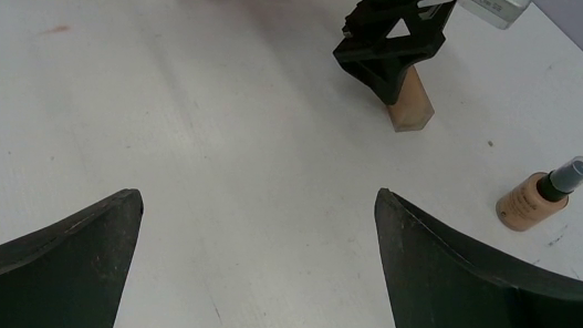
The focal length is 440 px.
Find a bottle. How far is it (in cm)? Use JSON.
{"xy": [542, 194], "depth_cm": 36.6}
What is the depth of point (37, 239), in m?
0.10
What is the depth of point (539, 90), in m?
0.51
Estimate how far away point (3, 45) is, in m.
0.44
